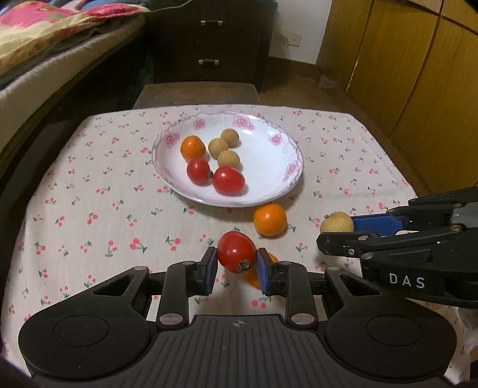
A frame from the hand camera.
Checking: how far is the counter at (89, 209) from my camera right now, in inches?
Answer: 8.7 inches
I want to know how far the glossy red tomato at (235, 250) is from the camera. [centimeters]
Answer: 14.6 centimeters
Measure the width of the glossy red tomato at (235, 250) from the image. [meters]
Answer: 0.026 meters
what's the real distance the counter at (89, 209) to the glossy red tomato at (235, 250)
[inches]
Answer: 7.5 inches
